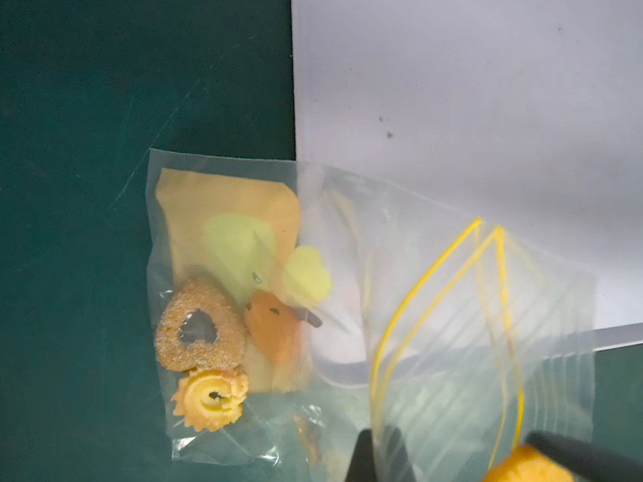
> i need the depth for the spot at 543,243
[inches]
10.0in
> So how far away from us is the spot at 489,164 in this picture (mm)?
240mm
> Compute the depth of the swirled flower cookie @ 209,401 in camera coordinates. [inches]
8.3in
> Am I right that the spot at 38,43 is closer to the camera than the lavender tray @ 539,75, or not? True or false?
true
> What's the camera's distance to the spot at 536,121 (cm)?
24.2cm
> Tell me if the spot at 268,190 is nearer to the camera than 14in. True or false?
true
